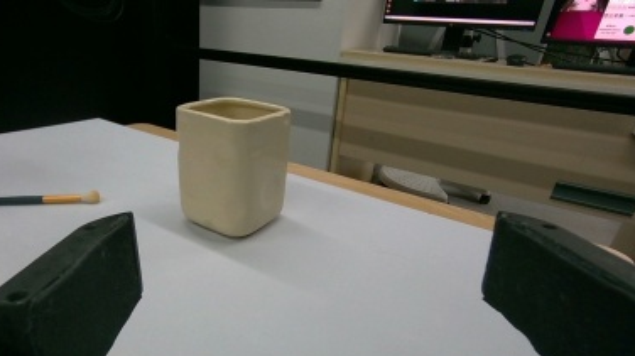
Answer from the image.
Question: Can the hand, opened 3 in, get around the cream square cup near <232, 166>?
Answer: No.

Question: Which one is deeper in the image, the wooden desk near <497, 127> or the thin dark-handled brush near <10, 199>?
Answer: The wooden desk is the farther one.

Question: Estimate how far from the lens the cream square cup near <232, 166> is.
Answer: The cream square cup near <232, 166> sits about 29.1 cm away.

